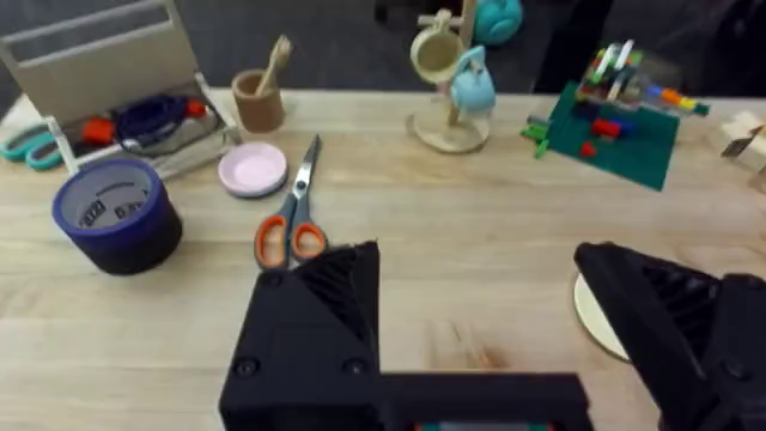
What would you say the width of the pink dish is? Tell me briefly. My estimate is 8.1cm.
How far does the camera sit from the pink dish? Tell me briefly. The camera is 53.0cm from the pink dish.
